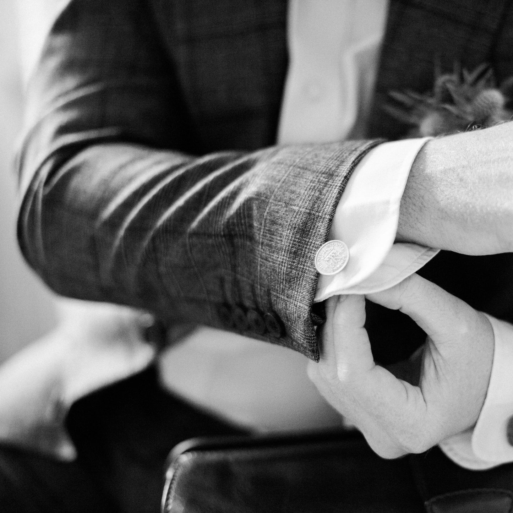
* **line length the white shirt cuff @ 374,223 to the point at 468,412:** 0.120 m
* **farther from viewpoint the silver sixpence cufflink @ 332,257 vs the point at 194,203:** The point at 194,203
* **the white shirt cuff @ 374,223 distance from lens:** 0.394 m
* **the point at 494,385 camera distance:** 0.416 m
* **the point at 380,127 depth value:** 0.545 m
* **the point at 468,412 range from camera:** 0.421 m
